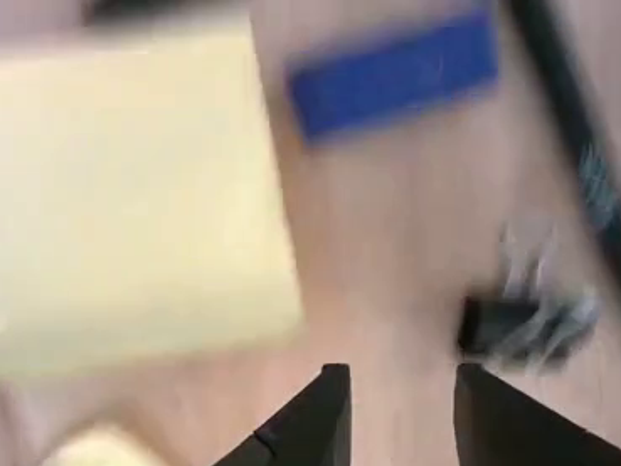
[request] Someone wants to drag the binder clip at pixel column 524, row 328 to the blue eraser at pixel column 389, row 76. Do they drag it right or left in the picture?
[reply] left
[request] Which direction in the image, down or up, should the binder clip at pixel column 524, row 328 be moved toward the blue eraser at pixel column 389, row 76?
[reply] up
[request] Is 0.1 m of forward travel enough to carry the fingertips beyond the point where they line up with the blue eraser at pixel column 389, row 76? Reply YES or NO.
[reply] YES
